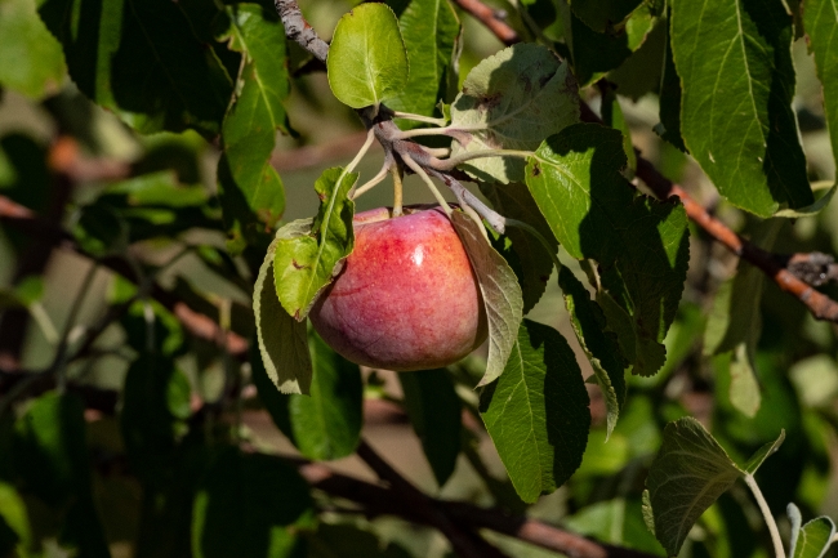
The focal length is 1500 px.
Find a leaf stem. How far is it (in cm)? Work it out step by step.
Location: (482, 155)
Opposite edges: (442, 160), (533, 152)
Span in the image = sqrt((533 - 442)^2 + (160 - 152)^2) = 91 px
Actual span: about 3.5 cm
Distance from the camera = focal length * actual span / span in the image = 1500 * 3.5 / 91 = 57.7 cm
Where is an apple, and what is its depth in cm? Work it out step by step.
Location: (402, 294)
Opposite edges: (368, 365), (444, 211)
Span in the image = sqrt((444 - 368)^2 + (365 - 211)^2) = 172 px
Actual span: about 6.5 cm
Distance from the camera = focal length * actual span / span in the image = 1500 * 6.5 / 172 = 56.7 cm
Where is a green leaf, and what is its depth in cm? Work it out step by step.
Location: (614, 232)
Opposite edges: (562, 132), (663, 361)
Span in the image = sqrt((663 - 562)^2 + (361 - 132)^2) = 250 px
Actual span: about 9.5 cm
Distance from the camera = focal length * actual span / span in the image = 1500 * 9.5 / 250 = 57.0 cm
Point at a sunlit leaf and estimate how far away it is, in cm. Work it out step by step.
Location: (281, 325)
Opposite edges: (277, 231), (286, 392)
Span in the image = sqrt((286 - 277)^2 + (392 - 231)^2) = 161 px
Actual span: about 6.3 cm
Distance from the camera = focal length * actual span / span in the image = 1500 * 6.3 / 161 = 58.7 cm
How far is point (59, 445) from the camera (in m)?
0.798
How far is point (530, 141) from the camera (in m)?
0.587
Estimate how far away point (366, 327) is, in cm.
56.2
